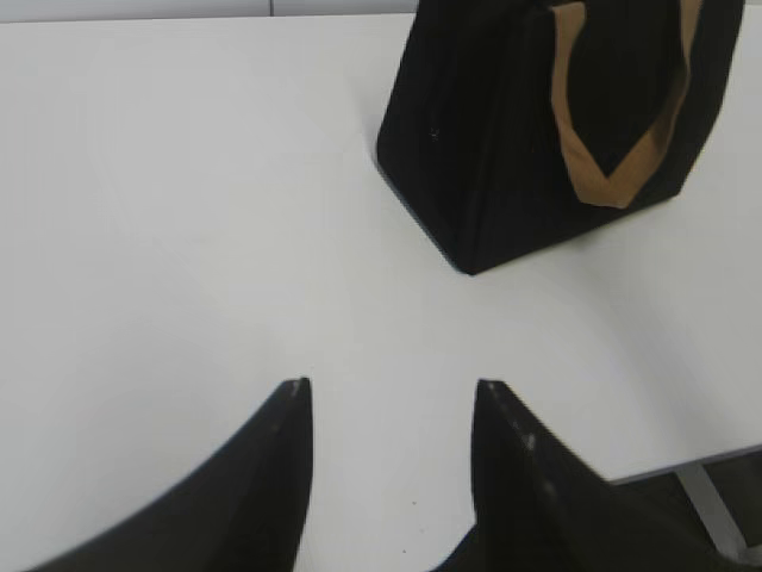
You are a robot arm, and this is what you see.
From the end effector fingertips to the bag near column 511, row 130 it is 0.29 m.
